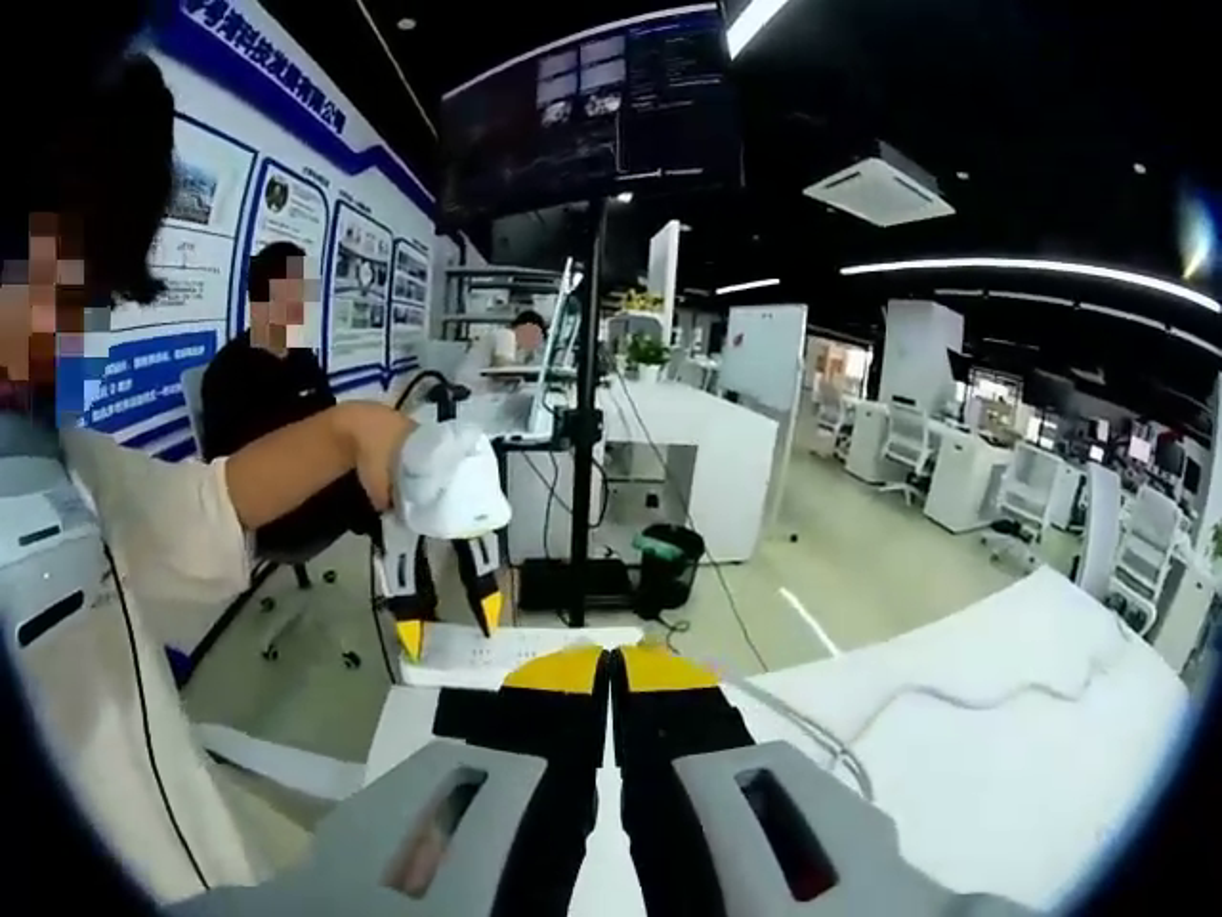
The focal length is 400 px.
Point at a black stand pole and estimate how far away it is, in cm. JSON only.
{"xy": [587, 425], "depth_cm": 73.4}
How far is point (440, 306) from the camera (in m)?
4.094
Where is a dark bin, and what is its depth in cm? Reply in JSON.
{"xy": [669, 577], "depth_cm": 155.8}
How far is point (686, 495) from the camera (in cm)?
186.3
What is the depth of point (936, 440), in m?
2.628
